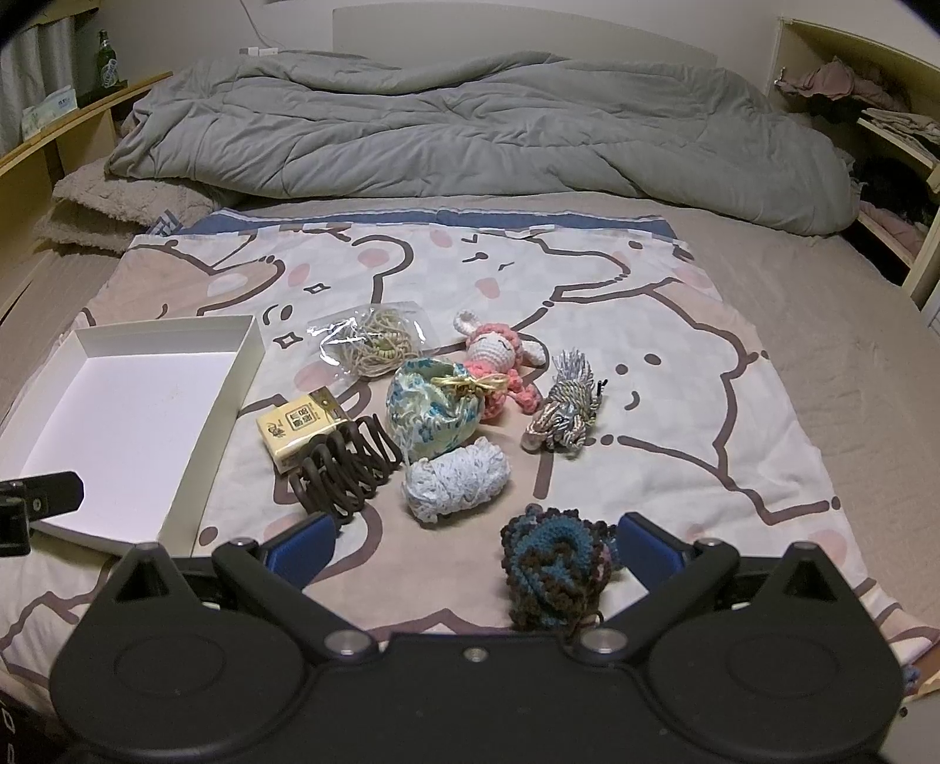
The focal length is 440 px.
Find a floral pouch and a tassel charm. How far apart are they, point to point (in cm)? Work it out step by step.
Floral pouch: at (435, 414), depth ≈ 33.9 cm
Tassel charm: at (564, 412), depth ≈ 36.7 cm
Difference across the image ≈ 10.7 cm
Depth difference = 36.7 - 33.9 = 2.8 cm
Total distance = sqrt(difference across the image^2 + depth difference^2) = sqrt(10.7^2 + 2.8^2) = 11.1 cm
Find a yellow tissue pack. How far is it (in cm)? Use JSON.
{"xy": [297, 432], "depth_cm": 34.0}
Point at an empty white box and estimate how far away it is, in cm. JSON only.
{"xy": [134, 412], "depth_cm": 37.1}
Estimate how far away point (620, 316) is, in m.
0.50
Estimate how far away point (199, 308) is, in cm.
49.5
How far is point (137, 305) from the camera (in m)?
0.49
